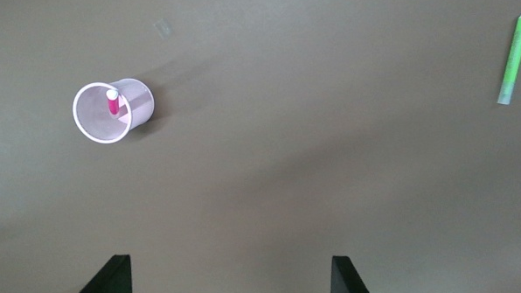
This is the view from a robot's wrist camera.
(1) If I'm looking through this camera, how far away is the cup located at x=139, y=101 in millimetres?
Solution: Around 522 mm.
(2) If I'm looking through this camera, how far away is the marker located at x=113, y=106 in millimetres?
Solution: Around 535 mm.
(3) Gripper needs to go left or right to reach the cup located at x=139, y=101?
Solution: Left.
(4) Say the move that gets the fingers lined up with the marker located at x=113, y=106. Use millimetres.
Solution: 214 mm to the left / 73 mm up.
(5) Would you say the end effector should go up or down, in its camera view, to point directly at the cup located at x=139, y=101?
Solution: Up.
